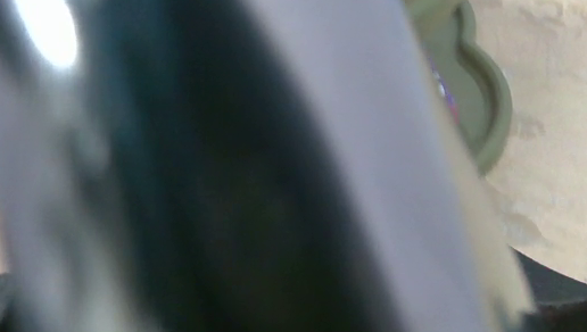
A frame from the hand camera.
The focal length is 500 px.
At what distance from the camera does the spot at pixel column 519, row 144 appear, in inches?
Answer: Approximately 12.7 inches.
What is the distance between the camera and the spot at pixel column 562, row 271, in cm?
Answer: Approximately 26.9 centimeters.
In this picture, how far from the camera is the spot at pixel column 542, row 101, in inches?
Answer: Approximately 13.3 inches.
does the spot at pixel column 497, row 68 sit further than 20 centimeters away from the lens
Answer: Yes.
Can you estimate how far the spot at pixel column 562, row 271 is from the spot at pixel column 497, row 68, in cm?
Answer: Approximately 16.4 centimeters.
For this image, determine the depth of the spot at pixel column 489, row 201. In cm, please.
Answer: Approximately 30.3 centimeters.
